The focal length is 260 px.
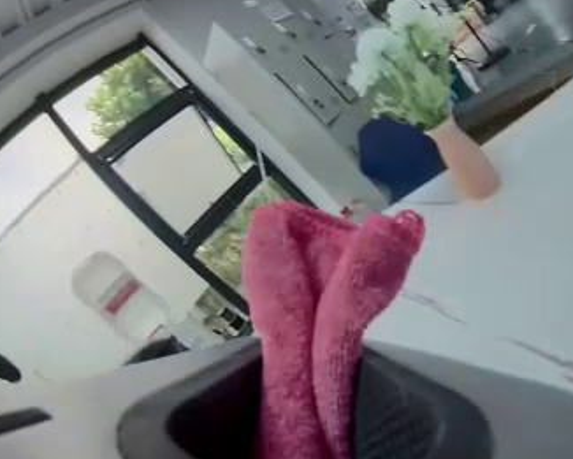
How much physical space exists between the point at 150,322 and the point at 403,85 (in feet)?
4.245

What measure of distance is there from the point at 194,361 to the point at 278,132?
5.764 ft

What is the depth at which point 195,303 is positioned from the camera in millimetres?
1724

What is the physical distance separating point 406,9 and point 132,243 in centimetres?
184.0

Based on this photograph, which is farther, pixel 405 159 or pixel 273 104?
pixel 273 104

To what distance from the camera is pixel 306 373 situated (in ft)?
0.278

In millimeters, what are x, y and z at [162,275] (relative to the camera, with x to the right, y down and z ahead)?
(-813, 307, 1671)

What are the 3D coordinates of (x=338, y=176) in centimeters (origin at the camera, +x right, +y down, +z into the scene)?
(33.2, -33.7, 165.1)

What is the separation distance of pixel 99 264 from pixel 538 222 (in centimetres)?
145.3

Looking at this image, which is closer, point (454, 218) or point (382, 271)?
point (382, 271)

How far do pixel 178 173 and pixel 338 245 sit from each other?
194.6cm

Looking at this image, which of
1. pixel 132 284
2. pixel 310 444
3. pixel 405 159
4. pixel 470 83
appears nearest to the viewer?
pixel 310 444

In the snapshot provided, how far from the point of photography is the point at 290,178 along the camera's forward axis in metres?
2.054

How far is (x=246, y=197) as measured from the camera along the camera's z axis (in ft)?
6.551

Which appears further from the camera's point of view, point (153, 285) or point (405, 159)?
point (153, 285)

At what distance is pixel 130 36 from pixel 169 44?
42.5 centimetres

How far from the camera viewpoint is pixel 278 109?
5.009ft

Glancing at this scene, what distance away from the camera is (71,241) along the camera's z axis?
1486 millimetres

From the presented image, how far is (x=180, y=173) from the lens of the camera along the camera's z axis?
6.010 ft

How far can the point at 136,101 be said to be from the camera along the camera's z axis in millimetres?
1751

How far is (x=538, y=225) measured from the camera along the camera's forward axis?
227mm

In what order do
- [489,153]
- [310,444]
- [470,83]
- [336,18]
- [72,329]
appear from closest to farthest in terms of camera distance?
[310,444], [489,153], [72,329], [336,18], [470,83]

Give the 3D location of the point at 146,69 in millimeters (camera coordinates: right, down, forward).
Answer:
(-1155, -1264, 1803)
